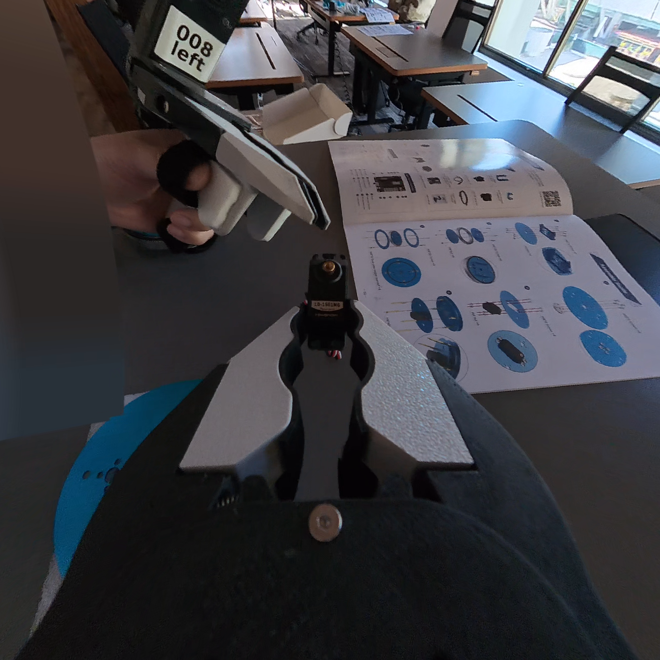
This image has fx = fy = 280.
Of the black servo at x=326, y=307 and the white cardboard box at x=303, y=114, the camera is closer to the black servo.
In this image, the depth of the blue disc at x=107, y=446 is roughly 0.171 m.
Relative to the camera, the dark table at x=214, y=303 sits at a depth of 0.252 m.
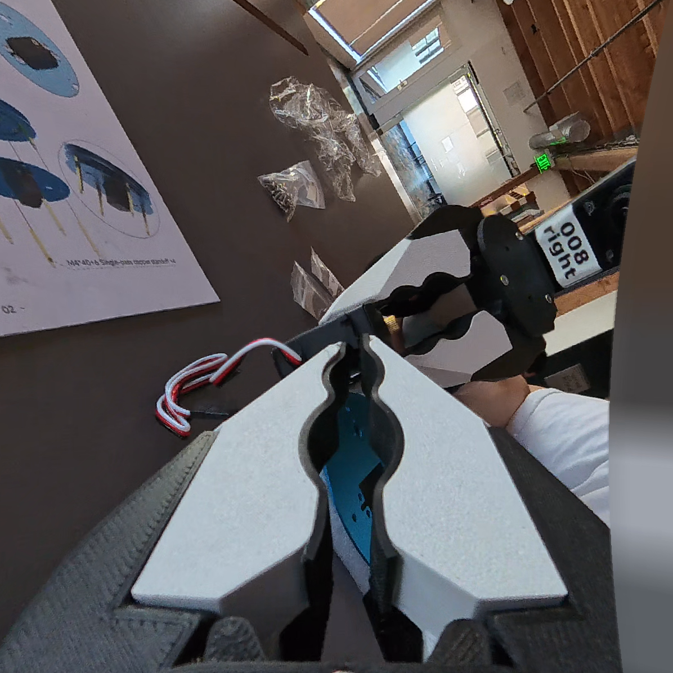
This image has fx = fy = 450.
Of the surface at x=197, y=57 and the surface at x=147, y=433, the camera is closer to the surface at x=147, y=433.
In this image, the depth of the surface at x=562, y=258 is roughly 0.258 m.
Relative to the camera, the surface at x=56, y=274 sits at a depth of 0.165 m.
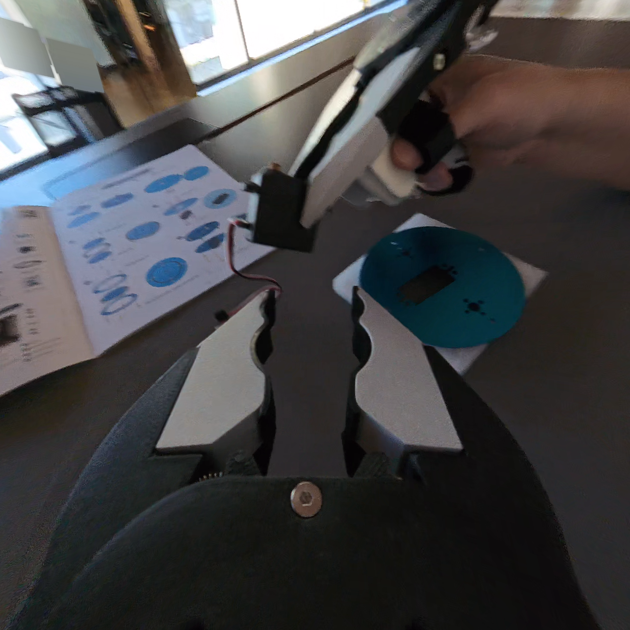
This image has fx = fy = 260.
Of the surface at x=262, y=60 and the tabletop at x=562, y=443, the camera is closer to the tabletop at x=562, y=443.
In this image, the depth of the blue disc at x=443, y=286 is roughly 0.203 m.
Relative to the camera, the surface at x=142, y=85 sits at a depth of 2.788 m.
